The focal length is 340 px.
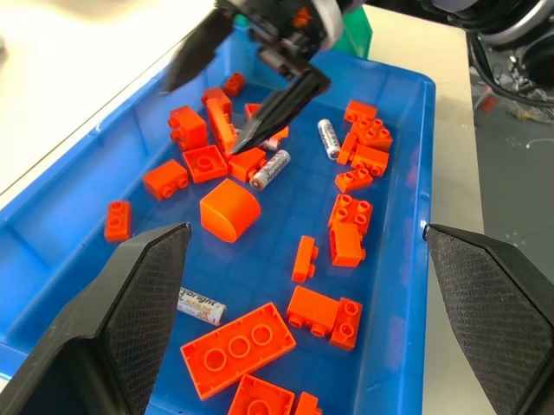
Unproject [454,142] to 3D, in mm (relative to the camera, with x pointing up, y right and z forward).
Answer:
(73, 192, 364)

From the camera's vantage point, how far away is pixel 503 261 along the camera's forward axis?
7.1 cm

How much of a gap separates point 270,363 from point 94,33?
0.435 metres

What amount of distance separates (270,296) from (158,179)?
12.0cm

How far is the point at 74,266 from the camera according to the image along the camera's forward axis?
0.718 feet

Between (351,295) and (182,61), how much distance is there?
0.197 m

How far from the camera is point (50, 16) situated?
423 millimetres

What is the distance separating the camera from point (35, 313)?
0.197m

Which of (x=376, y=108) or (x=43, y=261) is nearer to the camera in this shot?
(x=43, y=261)

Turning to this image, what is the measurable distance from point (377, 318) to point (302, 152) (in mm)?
162

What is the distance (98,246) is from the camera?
229 mm

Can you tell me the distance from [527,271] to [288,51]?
0.195 m

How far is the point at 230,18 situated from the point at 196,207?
0.450ft

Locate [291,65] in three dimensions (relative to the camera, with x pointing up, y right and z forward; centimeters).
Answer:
(9.7, 1.0, 22.6)

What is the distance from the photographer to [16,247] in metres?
0.181

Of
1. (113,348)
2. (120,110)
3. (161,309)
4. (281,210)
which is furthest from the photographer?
(281,210)

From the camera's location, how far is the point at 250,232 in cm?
25.2

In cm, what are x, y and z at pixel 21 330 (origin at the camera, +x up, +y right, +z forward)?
(-6.8, -14.3, 18.9)

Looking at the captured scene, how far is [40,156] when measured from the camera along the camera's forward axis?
272 mm

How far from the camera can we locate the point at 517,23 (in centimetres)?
25.1

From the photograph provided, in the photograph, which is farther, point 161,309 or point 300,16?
point 300,16

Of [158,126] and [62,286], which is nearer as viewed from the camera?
[62,286]

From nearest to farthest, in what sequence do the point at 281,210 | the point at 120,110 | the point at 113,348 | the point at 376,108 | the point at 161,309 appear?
the point at 113,348 → the point at 161,309 → the point at 120,110 → the point at 281,210 → the point at 376,108
